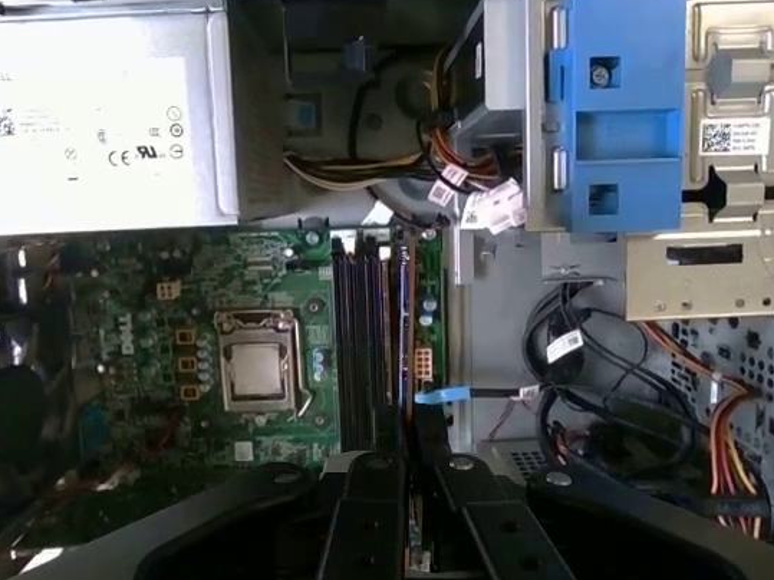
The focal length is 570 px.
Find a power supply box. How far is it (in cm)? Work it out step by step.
Location: (91, 121)
Endpoints: (88, 7), (98, 230)
Apparent span = √((98 - 88)² + (230 - 7)²) = 223 px
Actual span ≈ 7.9 cm
Depth = focal length × actual span / apparent span = 570 × 7.9 / 223 = 20.2 cm
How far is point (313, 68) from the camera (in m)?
0.350
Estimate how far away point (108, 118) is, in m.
0.206
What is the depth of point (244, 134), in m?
0.224
